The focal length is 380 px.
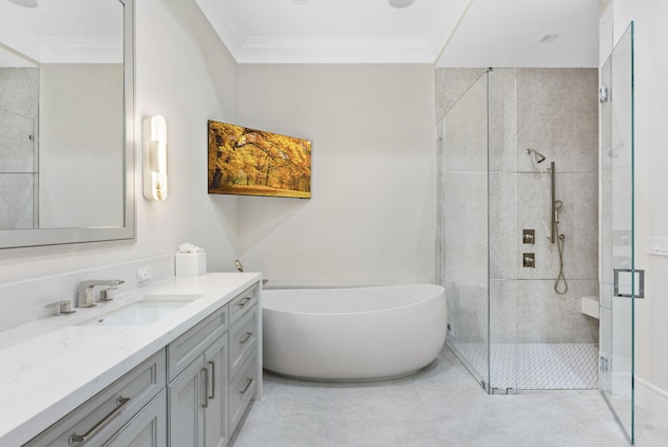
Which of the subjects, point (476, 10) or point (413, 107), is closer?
point (476, 10)

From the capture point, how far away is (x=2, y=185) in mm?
1242

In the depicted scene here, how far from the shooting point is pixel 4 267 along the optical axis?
1251mm

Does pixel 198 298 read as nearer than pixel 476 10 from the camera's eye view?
Yes

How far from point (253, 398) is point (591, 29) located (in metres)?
3.66

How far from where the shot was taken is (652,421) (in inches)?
85.8

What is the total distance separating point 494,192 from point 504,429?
148cm

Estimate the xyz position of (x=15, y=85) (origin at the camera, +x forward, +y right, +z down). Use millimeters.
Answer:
(1278, -1063, -461)

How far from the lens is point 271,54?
12.3 ft

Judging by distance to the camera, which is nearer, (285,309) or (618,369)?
(618,369)

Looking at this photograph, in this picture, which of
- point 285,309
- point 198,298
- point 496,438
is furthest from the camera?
point 285,309

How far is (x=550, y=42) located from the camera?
3.15 m

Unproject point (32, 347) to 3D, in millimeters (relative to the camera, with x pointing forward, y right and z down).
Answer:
(1062, -835, 342)

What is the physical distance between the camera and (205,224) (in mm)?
2978

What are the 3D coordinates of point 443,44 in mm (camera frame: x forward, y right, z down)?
(3434, 986, -1601)

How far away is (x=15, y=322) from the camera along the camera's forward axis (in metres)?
1.25

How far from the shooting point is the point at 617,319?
2120 mm

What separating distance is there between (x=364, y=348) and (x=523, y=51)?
2844 millimetres

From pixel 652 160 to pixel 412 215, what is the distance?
6.33 feet

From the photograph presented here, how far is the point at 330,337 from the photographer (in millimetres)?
2631

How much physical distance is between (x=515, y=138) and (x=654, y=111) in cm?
154

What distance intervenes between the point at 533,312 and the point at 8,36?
163 inches

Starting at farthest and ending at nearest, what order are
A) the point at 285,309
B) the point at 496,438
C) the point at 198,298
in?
1. the point at 285,309
2. the point at 496,438
3. the point at 198,298
